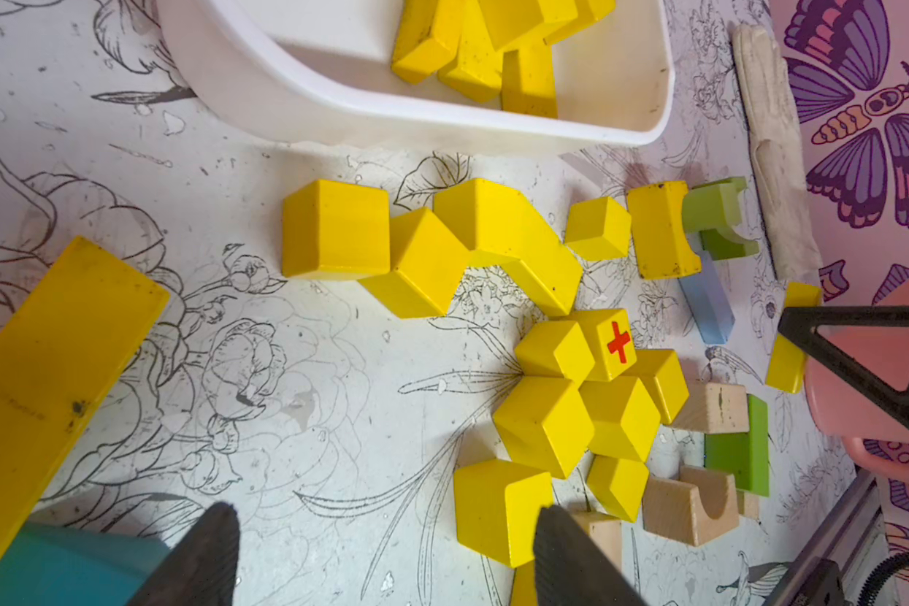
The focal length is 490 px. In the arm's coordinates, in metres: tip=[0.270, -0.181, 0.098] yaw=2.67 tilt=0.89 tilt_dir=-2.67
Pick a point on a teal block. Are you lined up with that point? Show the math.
Teal block: pixel (57, 591)
Spot straight below the gripper: (235, 462)
Offset right in the image ≈ -0.048 m
Offset up in the image ≈ -0.022 m
Image right, in the arm's axes = (cos(yaw), sin(yaw)) = (cos(2.67), sin(2.67)) = (-0.891, 0.454)
Image up, in the arm's axes = (-sin(yaw), cos(yaw)) = (-0.454, -0.891)
Move = offset right × image right + offset up × image up = -0.048 × (-0.891, 0.454) + (-0.022) × (-0.454, -0.891) = (0.053, -0.002) m
Goal = tip + move = (0.270, -0.181) + (0.053, -0.002) = (0.323, -0.183) m
Length of the move = √(0.053² + (-0.002)²) = 0.053 m
Lined up (within 0.02 m)? 0.053 ≥ 0.02, so no
